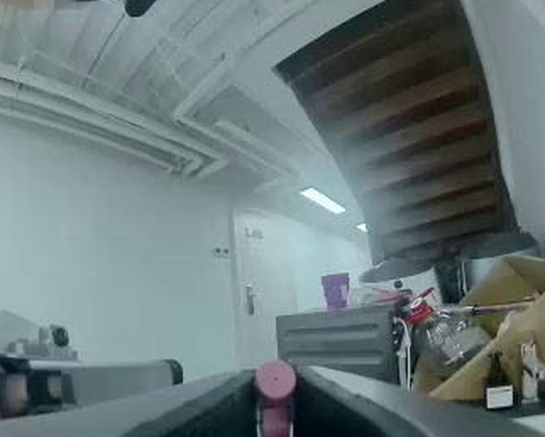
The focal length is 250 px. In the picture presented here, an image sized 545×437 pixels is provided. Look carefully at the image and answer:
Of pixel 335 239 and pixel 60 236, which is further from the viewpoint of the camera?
pixel 335 239

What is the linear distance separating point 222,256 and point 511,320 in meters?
2.330

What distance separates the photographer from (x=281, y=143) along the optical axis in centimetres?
253.8

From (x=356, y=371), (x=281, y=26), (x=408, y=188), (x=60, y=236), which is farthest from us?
(x=408, y=188)

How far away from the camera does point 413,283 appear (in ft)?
4.532

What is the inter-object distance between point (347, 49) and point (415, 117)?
703mm

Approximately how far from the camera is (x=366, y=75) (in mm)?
1596

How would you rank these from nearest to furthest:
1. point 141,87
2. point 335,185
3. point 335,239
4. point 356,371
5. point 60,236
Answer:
point 356,371 < point 60,236 < point 141,87 < point 335,185 < point 335,239

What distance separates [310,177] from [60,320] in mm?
2699

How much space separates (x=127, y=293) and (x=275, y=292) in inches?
67.04

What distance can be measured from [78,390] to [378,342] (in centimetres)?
87.7

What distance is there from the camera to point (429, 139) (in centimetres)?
171.2

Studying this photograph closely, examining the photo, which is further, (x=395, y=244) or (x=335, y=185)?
(x=335, y=185)

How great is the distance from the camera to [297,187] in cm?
310.1

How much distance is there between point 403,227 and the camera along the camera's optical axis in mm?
2278

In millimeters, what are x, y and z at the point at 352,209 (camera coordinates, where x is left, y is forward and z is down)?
(-1276, 3963, -160)

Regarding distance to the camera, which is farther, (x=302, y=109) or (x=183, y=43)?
(x=302, y=109)

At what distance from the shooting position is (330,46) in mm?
1522

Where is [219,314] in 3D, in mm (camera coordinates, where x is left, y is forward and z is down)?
(511, 2294, 903)

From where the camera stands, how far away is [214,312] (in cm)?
225.6

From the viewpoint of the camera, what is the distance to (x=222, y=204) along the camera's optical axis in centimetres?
274.4

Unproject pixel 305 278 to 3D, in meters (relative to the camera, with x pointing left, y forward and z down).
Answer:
(-0.467, 3.515, 0.846)

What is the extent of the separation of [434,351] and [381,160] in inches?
63.06
